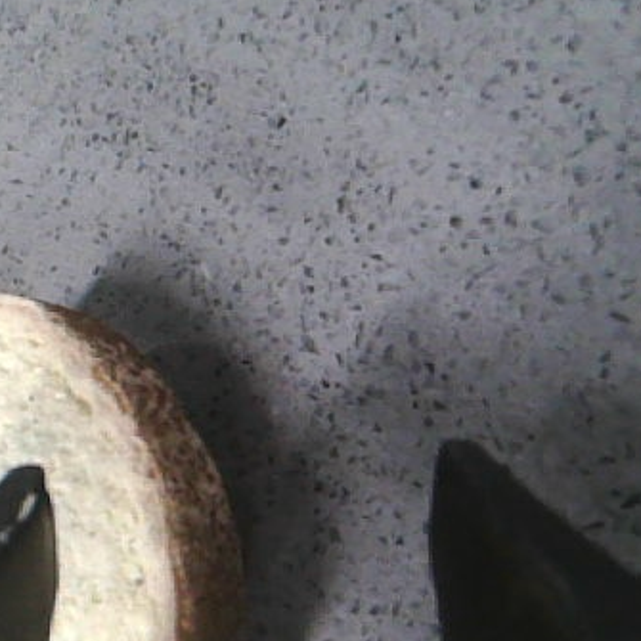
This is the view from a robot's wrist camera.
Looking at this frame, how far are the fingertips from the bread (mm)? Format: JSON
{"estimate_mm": 77}

